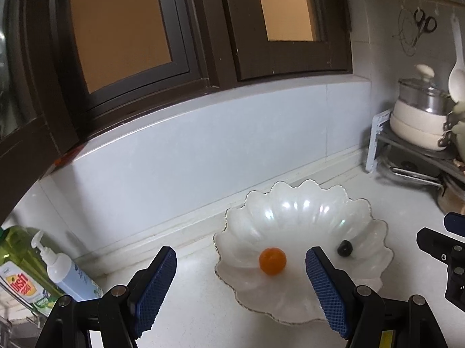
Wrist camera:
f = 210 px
Since the pot rack at (381,133) won't move, the orange fruit at (272,260) must go to the right in the image to meet it.
In this photo, the way the orange fruit at (272,260) must go, left or right, to reach the dark round fruit at (345,247) is right.
Moving the pot rack at (381,133) over to the white scalloped bowl at (289,218) requires a horizontal shift in the frame to the left.
The vertical direction in the picture that takes the pot rack at (381,133) to the orange fruit at (272,260) is down.
